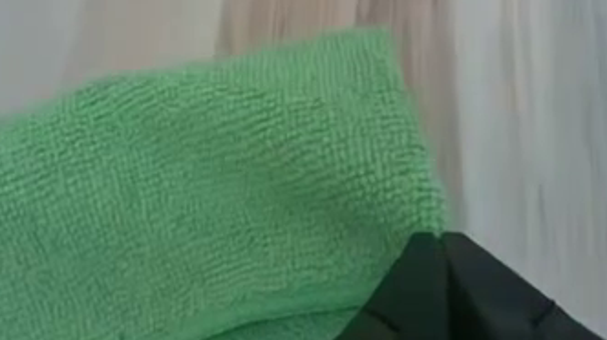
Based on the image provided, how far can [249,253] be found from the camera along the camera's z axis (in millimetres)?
150

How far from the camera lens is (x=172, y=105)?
5.97 inches

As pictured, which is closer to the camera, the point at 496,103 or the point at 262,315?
the point at 262,315

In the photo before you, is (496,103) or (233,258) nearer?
(233,258)

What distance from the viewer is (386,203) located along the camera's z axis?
13.4 centimetres

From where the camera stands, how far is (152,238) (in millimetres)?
153

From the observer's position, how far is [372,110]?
0.142m

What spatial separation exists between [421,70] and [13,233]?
0.405ft

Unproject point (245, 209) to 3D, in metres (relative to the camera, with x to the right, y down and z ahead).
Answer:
(-0.014, 0.010, 0.150)

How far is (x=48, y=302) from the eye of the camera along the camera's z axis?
0.500 ft

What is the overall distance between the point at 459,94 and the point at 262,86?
72 millimetres

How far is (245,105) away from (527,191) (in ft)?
0.300

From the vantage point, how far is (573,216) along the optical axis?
175 mm

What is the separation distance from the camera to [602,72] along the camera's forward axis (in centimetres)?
18.9

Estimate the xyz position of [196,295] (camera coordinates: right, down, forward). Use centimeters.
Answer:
(-2.6, 3.1, 15.1)

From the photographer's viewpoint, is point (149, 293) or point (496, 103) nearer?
point (149, 293)

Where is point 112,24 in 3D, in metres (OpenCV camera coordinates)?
(-0.060, -0.047, 0.197)

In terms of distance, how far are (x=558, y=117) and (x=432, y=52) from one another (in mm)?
46

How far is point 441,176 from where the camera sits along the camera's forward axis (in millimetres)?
180

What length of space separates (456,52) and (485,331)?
0.138 metres

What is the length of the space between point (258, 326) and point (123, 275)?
0.035m
